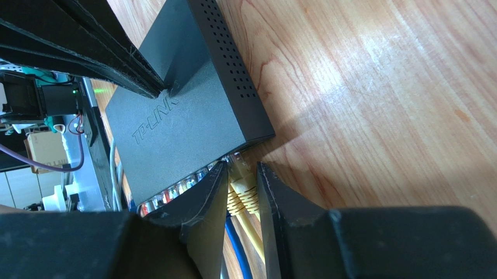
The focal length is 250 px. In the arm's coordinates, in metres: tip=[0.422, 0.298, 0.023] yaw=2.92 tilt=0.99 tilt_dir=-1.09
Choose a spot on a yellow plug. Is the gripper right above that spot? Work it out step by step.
Yellow plug: at (242, 189)
Spot straight below the gripper: (244, 167)
Offset right in the image ≈ 0.004 m
Offset up in the image ≈ -0.011 m
Image right, in the arm's axes = (cos(yaw), sin(yaw)) = (cos(2.92), sin(2.92)) = (-0.976, 0.220)
Image up, in the arm's axes = (-sin(yaw), cos(yaw)) = (-0.220, -0.976)
Move = offset right × image right + offset up × image up = 0.004 × (-0.976, 0.220) + (-0.011) × (-0.220, -0.976) = (-0.001, 0.012) m
Goal = tip + move = (0.422, 0.298) + (-0.001, 0.012) = (0.421, 0.310) m
Distance to move = √((-0.001)² + 0.012²) = 0.012 m
Lined up (within 0.02 m)? 0.012 < 0.02, so yes
